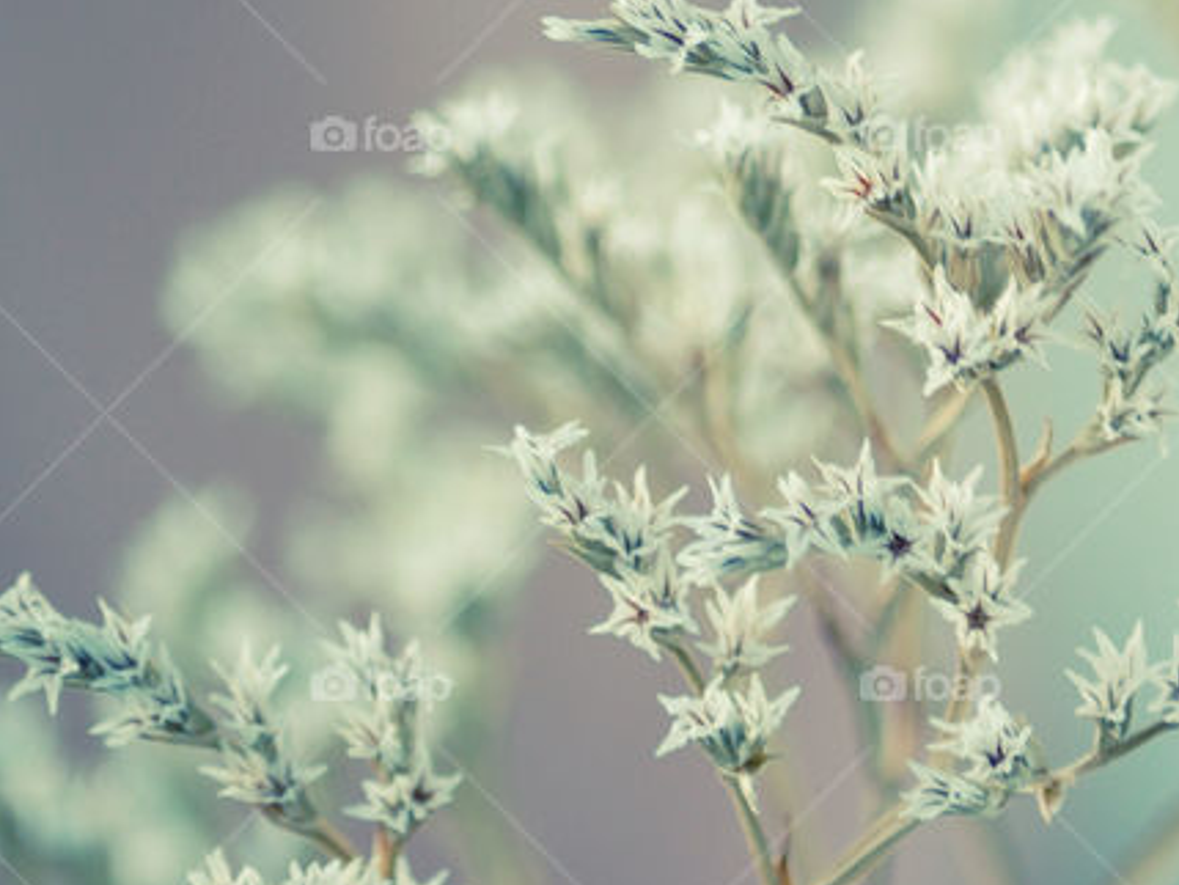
[request] At what distance from the camera does the flowering sprig at (75, 663) appear?
1. 152 mm
2. 32 mm
3. 70 mm
[reply] 1
[request] The white flower cluster at (933, 182) — depth?
1. 761 mm
2. 264 mm
3. 155 mm
4. 448 mm
[reply] 3
[request] Could you tell me how far apart the flowering sprig at (75, 663) and the white flower cluster at (933, 182) really are?
1. 60 mm
2. 38 mm
[reply] 1
